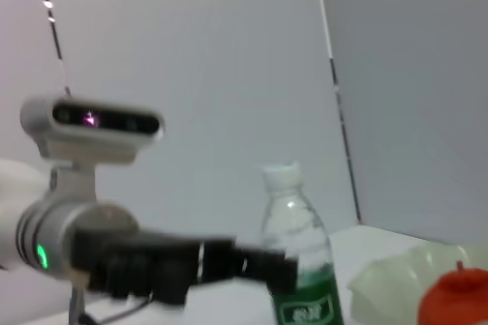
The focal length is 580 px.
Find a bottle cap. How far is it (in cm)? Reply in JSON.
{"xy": [280, 177], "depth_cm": 48.3}
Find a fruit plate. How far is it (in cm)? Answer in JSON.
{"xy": [389, 288], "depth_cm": 56.6}
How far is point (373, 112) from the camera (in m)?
0.900
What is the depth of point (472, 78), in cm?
69.9
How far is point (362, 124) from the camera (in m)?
0.931
